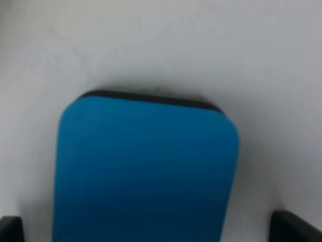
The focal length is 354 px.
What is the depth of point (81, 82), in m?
0.125
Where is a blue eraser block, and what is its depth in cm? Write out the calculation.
Location: (141, 187)
Endpoints: (54, 184), (229, 194)
Size in the image = √((229 − 54)² + (194 − 184)²) = 175 px
Real size ≈ 5.7 cm
Distance = focal length × real size ÷ size in the image = 354 × 5.7 ÷ 175 = 11.5 cm
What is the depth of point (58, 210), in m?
0.119
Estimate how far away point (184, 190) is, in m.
0.116
